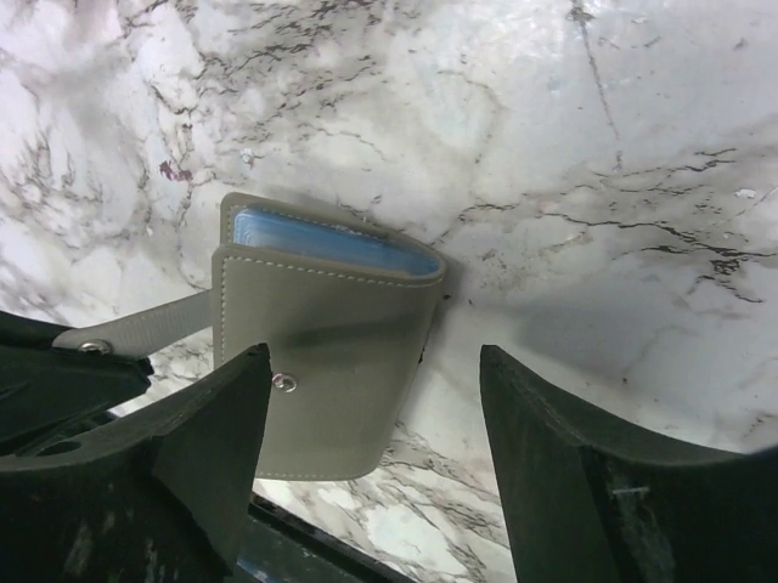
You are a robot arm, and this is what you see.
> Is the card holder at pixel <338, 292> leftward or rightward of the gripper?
Pretty sure it's left.
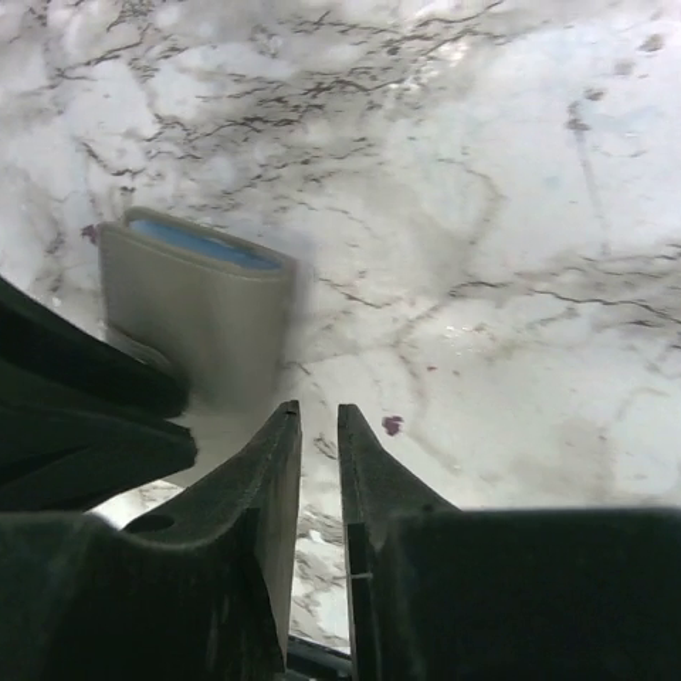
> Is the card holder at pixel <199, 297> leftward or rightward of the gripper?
Pretty sure it's left.
